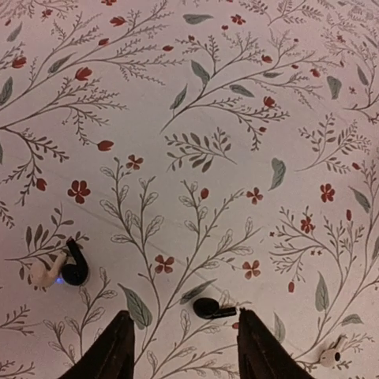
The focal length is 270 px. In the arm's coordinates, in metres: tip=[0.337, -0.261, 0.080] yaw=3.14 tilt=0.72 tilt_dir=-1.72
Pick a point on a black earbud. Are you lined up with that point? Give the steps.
Black earbud: at (213, 309)
Where the gripper would land, going straight down: (171, 294)
Offset right in the picture ≈ 0.028 m
Offset up in the picture ≈ -0.011 m
Picture right, in the arm's axes = (cos(yaw), sin(yaw)) = (cos(3.14), sin(3.14)) = (-1.000, 0.002)
Picture up, in the arm's axes = (-sin(yaw), cos(yaw)) = (-0.002, -1.000)
Move = offset right × picture right + offset up × picture up = 0.028 × (-1.000, 0.002) + (-0.011) × (-0.002, -1.000) = (-0.028, 0.011) m
Goal = tip + move = (0.337, -0.261) + (-0.028, 0.011) = (0.309, -0.250) m
Length of the move = √((-0.028)² + 0.011²) = 0.030 m
Lined up (within 0.02 m)? 0.030 ≥ 0.02, so no
